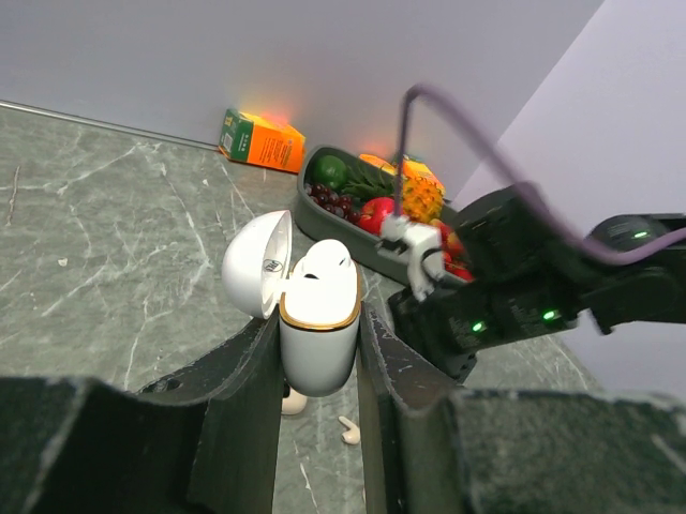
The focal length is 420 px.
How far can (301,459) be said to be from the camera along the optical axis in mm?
374

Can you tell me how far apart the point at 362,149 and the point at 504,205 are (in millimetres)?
619

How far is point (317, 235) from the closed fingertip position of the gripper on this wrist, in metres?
0.480

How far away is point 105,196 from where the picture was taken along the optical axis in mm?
503

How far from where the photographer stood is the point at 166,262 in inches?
18.54

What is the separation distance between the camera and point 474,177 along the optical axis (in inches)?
40.04

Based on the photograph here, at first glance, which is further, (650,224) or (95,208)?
(95,208)

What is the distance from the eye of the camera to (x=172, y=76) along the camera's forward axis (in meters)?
0.633

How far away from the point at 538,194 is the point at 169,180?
482 mm

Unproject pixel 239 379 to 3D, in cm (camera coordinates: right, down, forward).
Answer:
(-2.0, 2.3, 8.0)

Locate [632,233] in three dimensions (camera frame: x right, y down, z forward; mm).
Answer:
(203, -18, 290)

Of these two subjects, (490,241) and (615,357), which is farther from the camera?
(615,357)

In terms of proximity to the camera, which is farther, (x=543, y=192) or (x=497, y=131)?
(x=497, y=131)

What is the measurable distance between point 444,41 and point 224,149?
442 millimetres

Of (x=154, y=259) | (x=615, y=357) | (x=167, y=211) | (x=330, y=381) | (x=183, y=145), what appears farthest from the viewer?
(x=615, y=357)

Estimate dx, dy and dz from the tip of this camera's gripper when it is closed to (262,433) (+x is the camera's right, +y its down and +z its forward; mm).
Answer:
(-13, 23, -51)

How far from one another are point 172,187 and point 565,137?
2.453 ft

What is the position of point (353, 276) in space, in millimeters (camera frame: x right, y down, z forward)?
(4, 5, 131)

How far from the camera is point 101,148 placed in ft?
1.857

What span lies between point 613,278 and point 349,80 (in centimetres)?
60.7

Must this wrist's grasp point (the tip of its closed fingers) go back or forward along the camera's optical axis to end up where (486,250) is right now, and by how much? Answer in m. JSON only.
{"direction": "forward", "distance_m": 0.168}

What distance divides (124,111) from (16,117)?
14.2 cm

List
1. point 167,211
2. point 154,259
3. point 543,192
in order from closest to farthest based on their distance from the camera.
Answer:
point 154,259, point 167,211, point 543,192

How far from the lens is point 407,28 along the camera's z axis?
72.0 cm

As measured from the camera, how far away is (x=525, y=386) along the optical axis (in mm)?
615

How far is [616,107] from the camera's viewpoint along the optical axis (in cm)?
76.5

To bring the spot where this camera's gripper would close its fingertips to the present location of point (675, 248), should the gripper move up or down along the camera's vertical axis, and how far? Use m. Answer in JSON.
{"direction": "up", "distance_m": 0.024}
